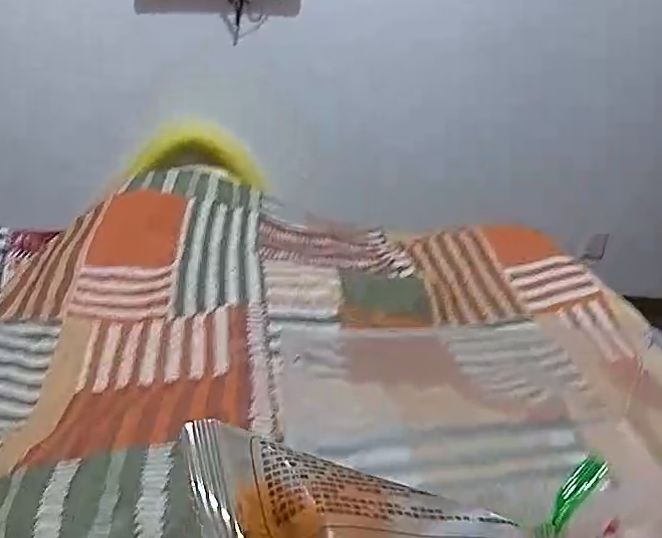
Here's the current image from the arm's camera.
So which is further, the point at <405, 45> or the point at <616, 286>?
The point at <616, 286> is more distant.
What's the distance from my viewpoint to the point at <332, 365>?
Estimated at 1.9 ft.
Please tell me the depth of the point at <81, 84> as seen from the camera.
Approximately 4.7 ft.
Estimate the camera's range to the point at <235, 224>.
2.7 ft or so.
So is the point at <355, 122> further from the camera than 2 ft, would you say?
yes
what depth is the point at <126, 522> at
Estimated at 1.0 ft.
